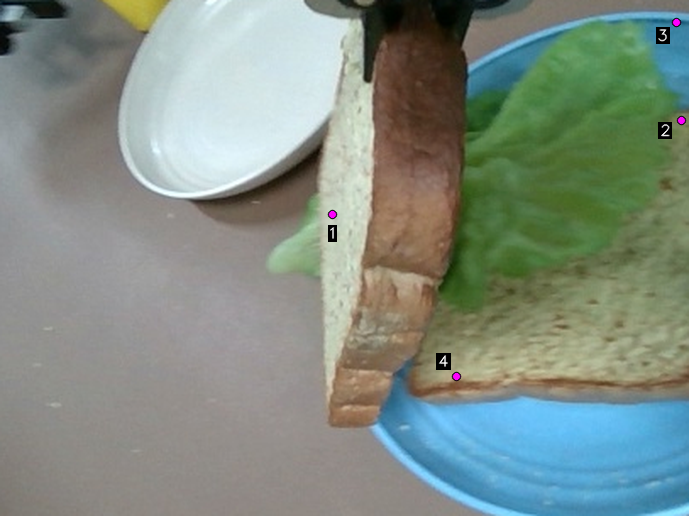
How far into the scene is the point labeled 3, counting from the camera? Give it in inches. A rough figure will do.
10

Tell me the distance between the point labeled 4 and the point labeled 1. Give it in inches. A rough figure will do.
3

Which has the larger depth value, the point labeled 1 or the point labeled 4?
point labeled 4

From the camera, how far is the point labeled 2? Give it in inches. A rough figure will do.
9

